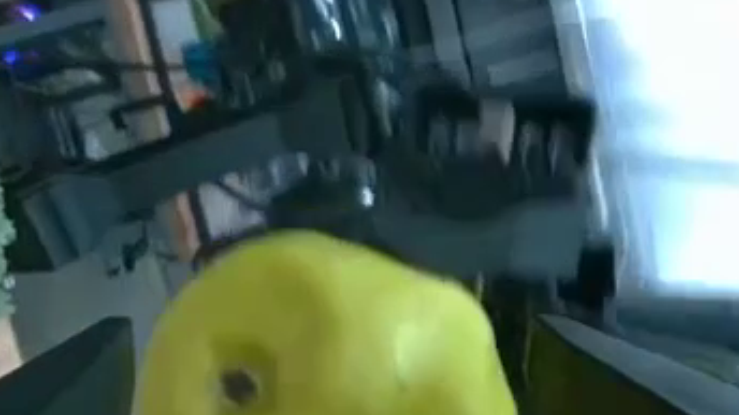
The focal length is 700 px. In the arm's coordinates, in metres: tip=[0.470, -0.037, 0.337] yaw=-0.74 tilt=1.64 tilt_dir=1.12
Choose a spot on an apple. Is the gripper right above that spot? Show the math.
Apple: at (327, 411)
Spot straight below the gripper: (207, 379)
Error right in the picture ≈ 0.005 m
Error up in the picture ≈ -0.012 m
Picture right, in the arm's axes = (cos(yaw), sin(yaw)) = (cos(-0.74), sin(-0.74)) = (0.738, -0.674)
Picture up, in the arm's axes = (-sin(yaw), cos(yaw)) = (0.674, 0.738)
Move = error right × picture right + error up × picture up = 0.005 × (0.738, -0.674) + (-0.012) × (0.674, 0.738) = (-0.004, -0.012) m
Target = tip + move = (0.470, -0.037) + (-0.004, -0.012) = (0.466, -0.049) m
Distance to move = √((-0.004)² + (-0.012)²) = 0.013 m
Lined up (within 0.02 m)? 0.013 < 0.02, so yes
